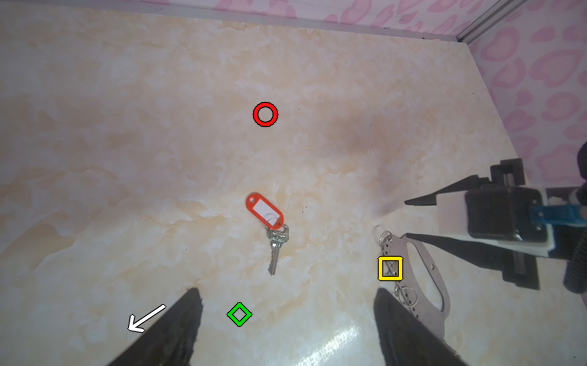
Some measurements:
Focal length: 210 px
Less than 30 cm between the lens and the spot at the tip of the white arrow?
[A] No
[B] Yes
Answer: B
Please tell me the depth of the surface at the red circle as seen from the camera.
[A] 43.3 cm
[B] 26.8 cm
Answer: B
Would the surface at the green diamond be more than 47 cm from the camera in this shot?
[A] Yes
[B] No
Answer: B
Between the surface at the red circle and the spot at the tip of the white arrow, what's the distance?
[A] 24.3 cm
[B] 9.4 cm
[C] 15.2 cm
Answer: A
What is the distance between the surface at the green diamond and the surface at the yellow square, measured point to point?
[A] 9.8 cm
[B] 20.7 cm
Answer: B
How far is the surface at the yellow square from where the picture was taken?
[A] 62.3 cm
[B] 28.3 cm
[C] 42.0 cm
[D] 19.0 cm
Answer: B
